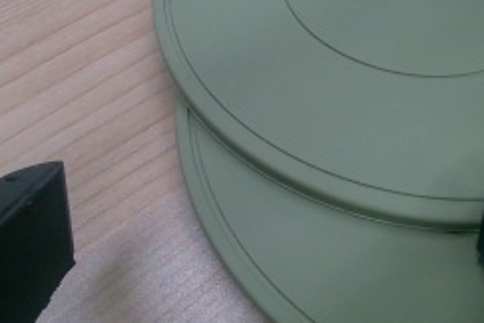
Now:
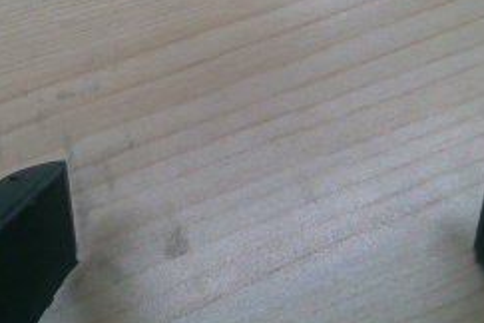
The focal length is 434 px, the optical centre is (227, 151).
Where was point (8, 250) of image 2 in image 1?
on the gripper
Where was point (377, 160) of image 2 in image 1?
out of view
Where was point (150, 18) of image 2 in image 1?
out of view
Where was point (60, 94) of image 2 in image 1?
out of view
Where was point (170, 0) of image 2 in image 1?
out of view
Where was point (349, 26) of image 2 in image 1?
out of view
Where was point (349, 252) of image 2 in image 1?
out of view
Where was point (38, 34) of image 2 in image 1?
out of view
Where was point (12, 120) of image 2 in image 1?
out of view
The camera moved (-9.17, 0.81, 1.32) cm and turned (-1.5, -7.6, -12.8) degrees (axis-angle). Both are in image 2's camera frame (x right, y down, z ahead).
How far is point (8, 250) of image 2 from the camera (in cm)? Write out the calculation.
In image 1: it moves with the camera, so can't triangulate
Estimated depth ≈ 6.9 cm
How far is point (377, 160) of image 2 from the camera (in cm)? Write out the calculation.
In image 1: out of view, so can't triangulate
Estimated depth ≈ 11.2 cm
